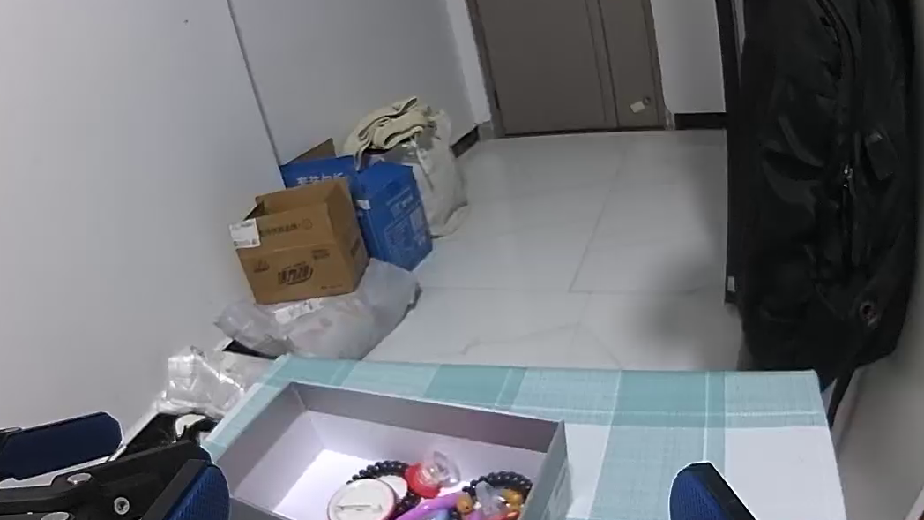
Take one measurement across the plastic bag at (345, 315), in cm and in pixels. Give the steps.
True size ≈ 42.7 cm
Edges: (246, 346), (416, 294)
Apparent size = √((416 − 246)² + (346 − 294)²) = 178 px
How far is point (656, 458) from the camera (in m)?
0.29
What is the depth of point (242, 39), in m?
1.22
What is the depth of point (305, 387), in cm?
33.3
